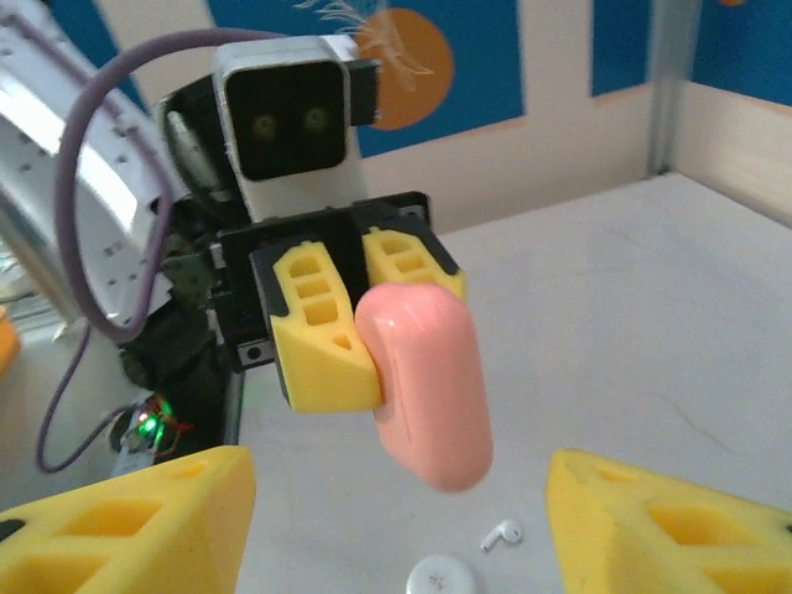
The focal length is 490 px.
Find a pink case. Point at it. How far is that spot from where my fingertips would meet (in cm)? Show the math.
Where the fingertips would meet: pixel (400, 470), depth: about 9.4 cm
Pink case: pixel (416, 328), depth: about 11.8 cm
Forward = object depth - fingertip depth = 11.8 - 9.4 = 2.4 cm
Right of the fingertips: about 0.4 cm
Down from the fingertips: about -2.6 cm
Total distance = sqrt(forward^2 + right^2 + down^2) = sqrt(2.4^2 + 0.4^2 + (-2.6)^2) = 3.6 cm
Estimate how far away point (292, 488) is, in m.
0.445
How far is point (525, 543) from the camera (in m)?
0.362
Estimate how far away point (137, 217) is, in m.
0.307
